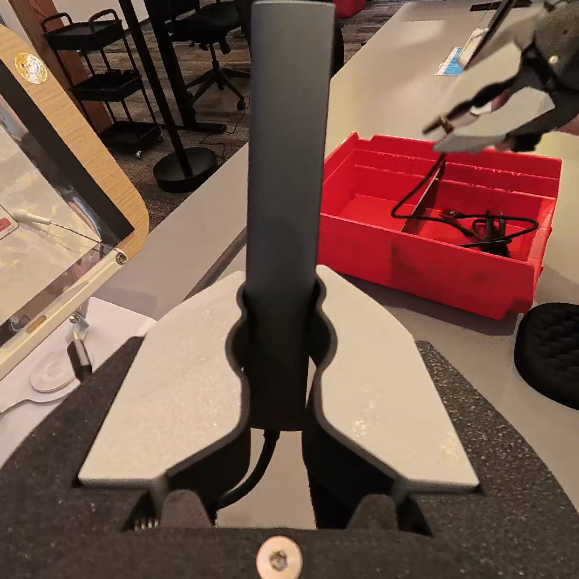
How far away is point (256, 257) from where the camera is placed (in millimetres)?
108

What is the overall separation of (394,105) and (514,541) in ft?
3.424

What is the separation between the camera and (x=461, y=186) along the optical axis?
54.9 cm

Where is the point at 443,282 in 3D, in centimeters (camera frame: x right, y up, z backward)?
(17.7, 0.8, -43.7)

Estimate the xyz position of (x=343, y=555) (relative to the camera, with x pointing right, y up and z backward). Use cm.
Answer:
(0.7, -3.5, -4.9)

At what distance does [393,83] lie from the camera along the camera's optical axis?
1.044 meters

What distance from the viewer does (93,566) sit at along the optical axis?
4.7cm

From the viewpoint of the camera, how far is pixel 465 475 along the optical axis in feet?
0.210

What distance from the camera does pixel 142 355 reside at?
3.43 inches

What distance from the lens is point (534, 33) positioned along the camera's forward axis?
31.1cm

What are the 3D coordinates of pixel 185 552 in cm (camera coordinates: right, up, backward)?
(-1.4, -3.5, -4.9)

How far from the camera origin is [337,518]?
0.323 metres

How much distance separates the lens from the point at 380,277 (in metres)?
0.487
